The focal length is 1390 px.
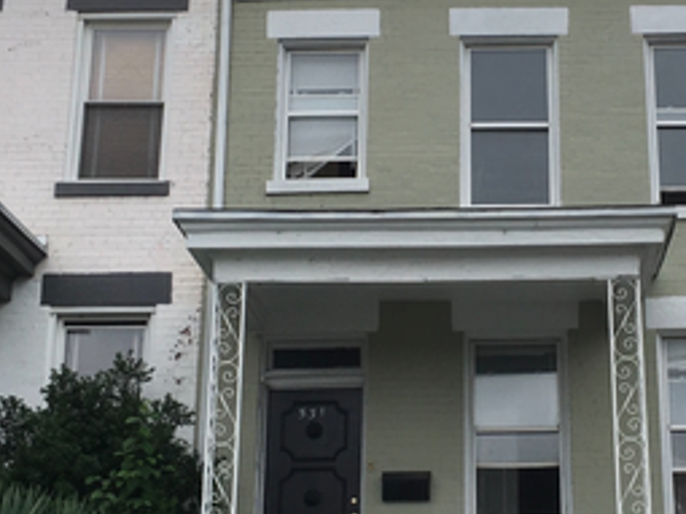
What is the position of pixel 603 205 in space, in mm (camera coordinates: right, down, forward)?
(2206, -435, 11620)

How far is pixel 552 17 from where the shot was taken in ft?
44.4

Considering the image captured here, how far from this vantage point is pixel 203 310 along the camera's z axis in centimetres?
1276

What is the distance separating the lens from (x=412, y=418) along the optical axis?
1235 cm

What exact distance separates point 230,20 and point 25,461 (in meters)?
4.79

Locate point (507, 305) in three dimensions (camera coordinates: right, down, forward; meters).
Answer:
(1.47, 0.43, 12.41)

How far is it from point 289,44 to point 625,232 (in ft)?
14.1

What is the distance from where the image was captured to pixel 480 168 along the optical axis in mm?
13274

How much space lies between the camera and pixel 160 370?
41.6 feet

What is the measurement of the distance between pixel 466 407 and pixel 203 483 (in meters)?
2.41

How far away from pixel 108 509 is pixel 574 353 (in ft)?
13.8

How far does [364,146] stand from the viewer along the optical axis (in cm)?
1336

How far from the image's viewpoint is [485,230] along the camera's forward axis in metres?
11.2

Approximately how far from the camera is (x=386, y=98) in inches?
530

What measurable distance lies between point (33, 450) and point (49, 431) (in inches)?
7.7

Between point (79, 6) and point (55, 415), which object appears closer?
point (55, 415)

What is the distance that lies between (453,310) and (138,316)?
9.40 ft

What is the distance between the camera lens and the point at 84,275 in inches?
513

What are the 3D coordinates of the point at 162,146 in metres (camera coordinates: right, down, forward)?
(-1.68, -1.03, 13.43)
